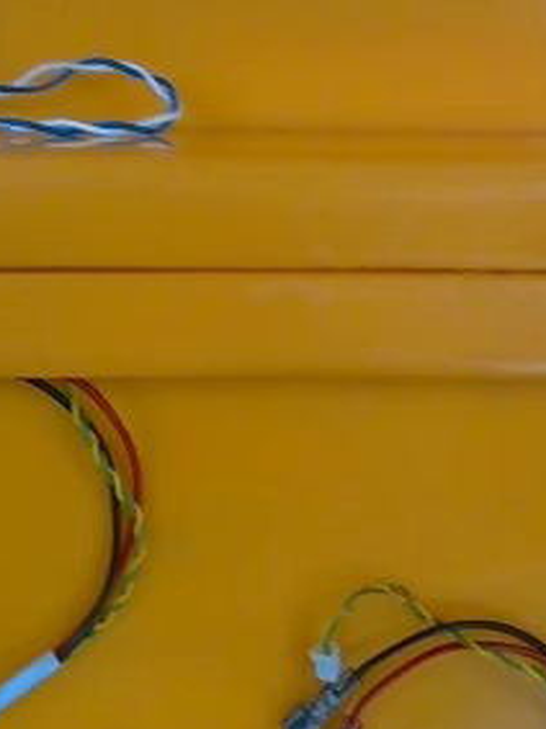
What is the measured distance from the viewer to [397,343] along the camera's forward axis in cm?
15.2

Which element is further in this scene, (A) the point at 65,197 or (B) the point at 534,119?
(B) the point at 534,119

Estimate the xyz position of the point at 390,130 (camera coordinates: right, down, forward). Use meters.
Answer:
(0.022, -0.045, 0.210)

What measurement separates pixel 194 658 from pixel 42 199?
0.124 meters

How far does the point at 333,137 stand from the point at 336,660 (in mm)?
111

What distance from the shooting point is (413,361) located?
0.153 meters

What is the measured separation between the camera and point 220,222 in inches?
5.75

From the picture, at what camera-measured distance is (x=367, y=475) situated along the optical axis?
0.223 metres

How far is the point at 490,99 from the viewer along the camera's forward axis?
211mm

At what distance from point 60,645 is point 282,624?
0.050 meters

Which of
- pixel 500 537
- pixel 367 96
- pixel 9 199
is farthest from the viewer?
pixel 500 537

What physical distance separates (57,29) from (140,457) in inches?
3.35

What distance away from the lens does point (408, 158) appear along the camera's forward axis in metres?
0.198

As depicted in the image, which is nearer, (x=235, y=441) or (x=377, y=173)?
(x=377, y=173)

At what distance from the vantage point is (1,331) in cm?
14.4

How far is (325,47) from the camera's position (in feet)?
0.672

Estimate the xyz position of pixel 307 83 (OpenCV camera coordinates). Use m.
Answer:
(0.006, -0.053, 0.205)

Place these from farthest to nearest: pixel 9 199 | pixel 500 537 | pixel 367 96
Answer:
pixel 500 537 → pixel 367 96 → pixel 9 199

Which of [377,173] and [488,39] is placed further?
[488,39]

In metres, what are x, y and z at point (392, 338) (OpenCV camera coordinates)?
(0.017, -0.003, 0.151)

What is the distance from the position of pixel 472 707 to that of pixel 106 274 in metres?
0.149

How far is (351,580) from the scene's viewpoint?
0.747ft
